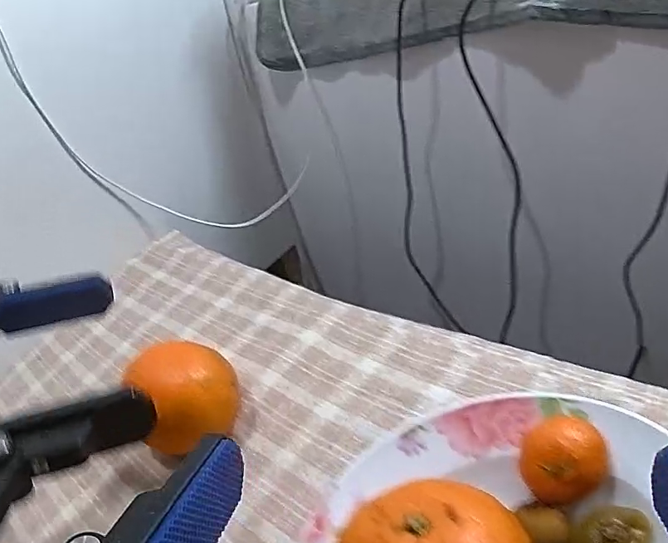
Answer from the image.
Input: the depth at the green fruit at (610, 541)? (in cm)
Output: Maybe 14.6 cm.
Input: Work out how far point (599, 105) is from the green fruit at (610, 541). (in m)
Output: It comes to 0.306 m.
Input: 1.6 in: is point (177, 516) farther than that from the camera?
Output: yes
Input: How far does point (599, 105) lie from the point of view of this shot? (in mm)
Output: 329 mm, roughly.
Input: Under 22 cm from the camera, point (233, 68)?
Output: no
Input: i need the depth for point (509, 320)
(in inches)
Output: Estimated at 20.5 in.
